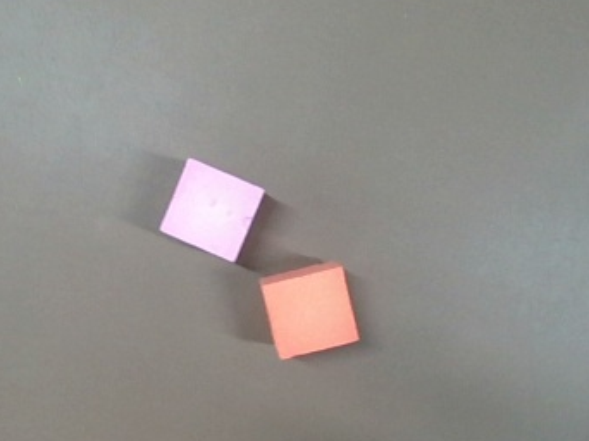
Operator: Sliding the orange block @ (x=307, y=300) straight sideways in the image until it meets the cube @ (x=212, y=211), which direction would it travel: left or right?
Robot: Left
Operator: Measured horizontally, which is nearer the right border of the photo: the cube @ (x=212, y=211) or the orange block @ (x=307, y=300)?
Robot: The orange block
